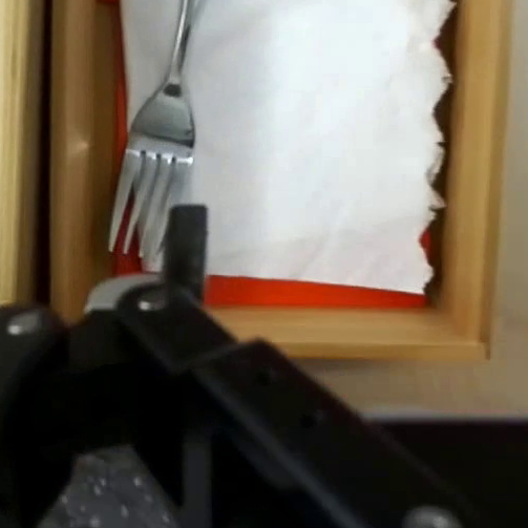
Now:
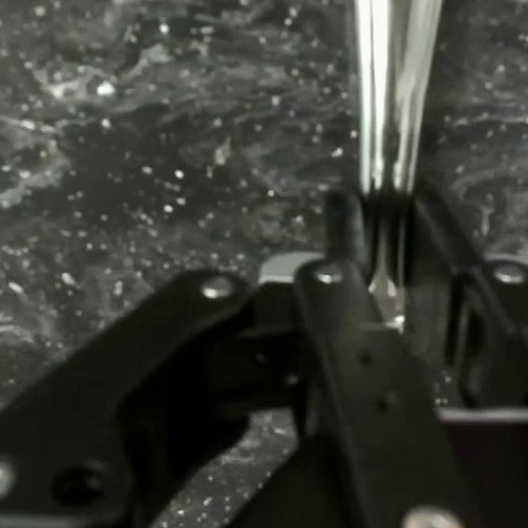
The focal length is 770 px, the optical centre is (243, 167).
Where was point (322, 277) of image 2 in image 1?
on the gripper
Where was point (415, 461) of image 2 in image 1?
on the gripper
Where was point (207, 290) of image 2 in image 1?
on the gripper
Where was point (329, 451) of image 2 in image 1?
on the gripper
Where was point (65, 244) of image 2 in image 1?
out of view
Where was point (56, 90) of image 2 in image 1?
out of view
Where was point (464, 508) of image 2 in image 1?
on the gripper
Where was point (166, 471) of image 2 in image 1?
on the gripper
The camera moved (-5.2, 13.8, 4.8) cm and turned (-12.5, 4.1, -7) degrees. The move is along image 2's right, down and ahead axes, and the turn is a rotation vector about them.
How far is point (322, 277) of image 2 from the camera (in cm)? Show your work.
Match in image 1: it moves with the camera, so can't triangulate
Estimated depth ≈ 12.6 cm
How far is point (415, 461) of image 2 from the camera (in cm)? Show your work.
Match in image 1: it moves with the camera, so can't triangulate
Estimated depth ≈ 7.8 cm
